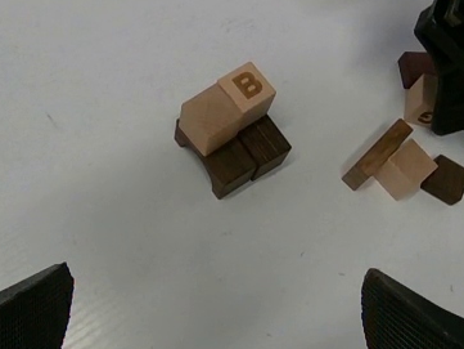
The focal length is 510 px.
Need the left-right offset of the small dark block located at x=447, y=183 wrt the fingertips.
Right: 174 mm
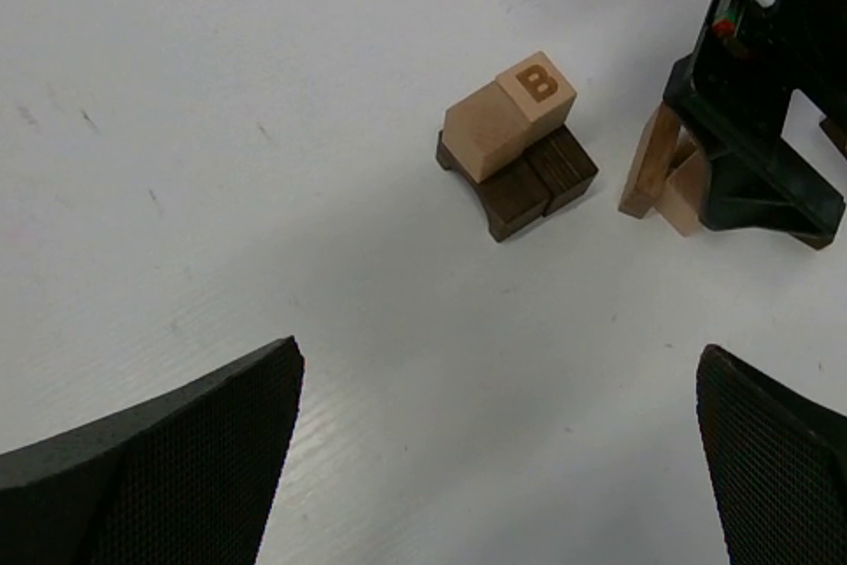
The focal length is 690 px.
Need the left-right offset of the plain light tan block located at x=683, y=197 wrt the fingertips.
Right: 90 mm
